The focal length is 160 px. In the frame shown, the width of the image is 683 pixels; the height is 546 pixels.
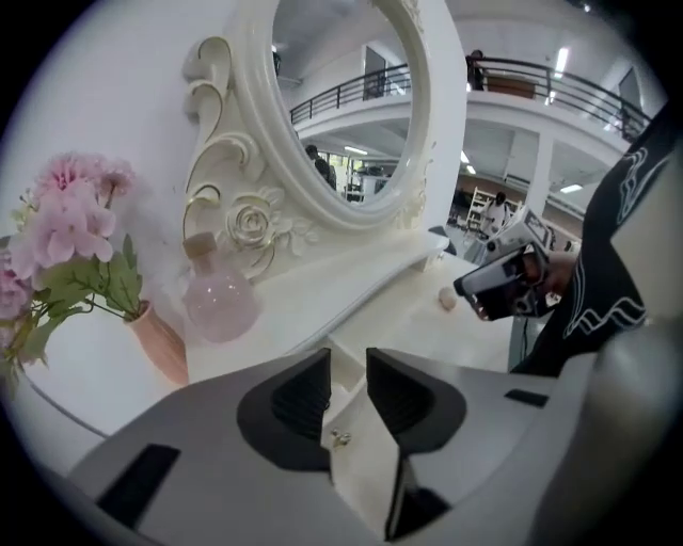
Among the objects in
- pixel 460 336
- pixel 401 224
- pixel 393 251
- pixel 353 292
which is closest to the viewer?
pixel 353 292

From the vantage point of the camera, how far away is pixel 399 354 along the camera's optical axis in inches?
3.55

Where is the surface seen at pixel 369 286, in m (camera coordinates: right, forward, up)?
(0.041, 0.257, -0.023)

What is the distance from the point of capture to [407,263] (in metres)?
0.34

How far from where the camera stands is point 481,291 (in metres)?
0.17

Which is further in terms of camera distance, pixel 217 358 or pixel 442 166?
pixel 442 166

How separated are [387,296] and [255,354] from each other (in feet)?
1.02

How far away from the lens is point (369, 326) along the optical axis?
300 mm

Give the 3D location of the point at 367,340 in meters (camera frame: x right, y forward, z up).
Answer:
(0.042, 0.272, -0.123)

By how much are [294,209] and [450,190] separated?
1.09 meters

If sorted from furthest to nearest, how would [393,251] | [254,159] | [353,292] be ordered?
[393,251] > [353,292] > [254,159]

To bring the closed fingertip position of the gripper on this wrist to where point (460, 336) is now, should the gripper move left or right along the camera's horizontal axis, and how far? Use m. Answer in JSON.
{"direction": "right", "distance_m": 0.235}

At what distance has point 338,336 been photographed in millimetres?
276

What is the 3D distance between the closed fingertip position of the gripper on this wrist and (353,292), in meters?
0.13

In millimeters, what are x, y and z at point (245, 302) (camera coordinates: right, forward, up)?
(-115, 170, -35)

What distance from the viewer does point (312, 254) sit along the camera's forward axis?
292 millimetres

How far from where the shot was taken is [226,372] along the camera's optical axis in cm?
11.9

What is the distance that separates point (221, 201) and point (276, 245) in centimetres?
10.0

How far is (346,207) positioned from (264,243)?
0.16 metres

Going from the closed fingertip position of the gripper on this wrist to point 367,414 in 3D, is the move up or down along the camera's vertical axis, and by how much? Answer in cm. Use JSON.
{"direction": "down", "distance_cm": 13.0}

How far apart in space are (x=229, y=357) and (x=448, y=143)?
3.269 ft

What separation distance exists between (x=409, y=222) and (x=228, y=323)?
55.2cm

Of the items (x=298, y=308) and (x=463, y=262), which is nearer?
(x=298, y=308)

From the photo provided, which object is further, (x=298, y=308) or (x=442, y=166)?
(x=442, y=166)

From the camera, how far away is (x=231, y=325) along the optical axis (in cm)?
15.0

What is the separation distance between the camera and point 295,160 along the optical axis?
18.1 centimetres

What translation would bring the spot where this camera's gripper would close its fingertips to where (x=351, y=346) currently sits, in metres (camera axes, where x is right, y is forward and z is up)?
(0.005, 0.151, -0.073)
